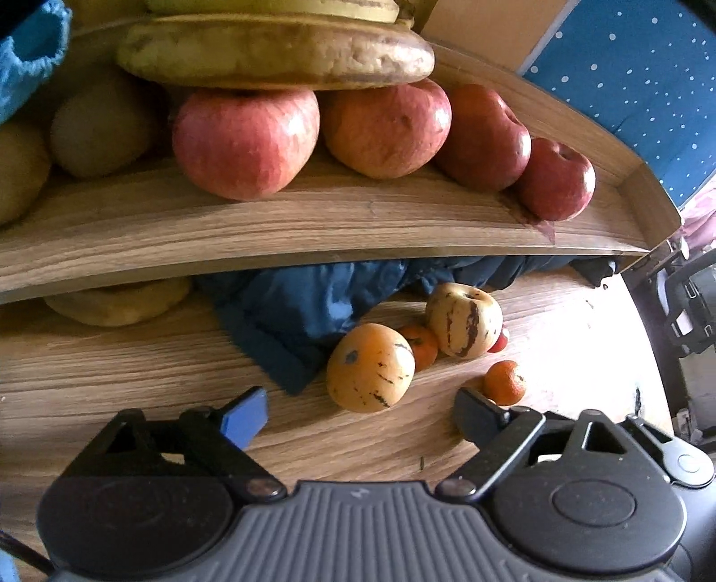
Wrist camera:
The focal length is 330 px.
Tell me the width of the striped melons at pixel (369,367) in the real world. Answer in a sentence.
The striped melons at pixel (369,367) is roughly 4.2 centimeters across.
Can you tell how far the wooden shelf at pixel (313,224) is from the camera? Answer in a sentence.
The estimated depth of the wooden shelf at pixel (313,224) from the camera is 14.7 centimeters.
